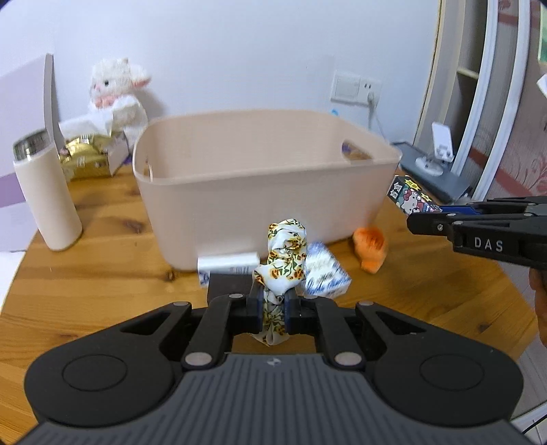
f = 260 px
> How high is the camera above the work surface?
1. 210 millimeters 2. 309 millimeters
1.
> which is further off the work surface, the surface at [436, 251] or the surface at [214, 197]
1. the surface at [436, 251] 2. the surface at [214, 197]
2.
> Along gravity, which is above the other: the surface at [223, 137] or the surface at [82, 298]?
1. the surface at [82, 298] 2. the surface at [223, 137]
2.
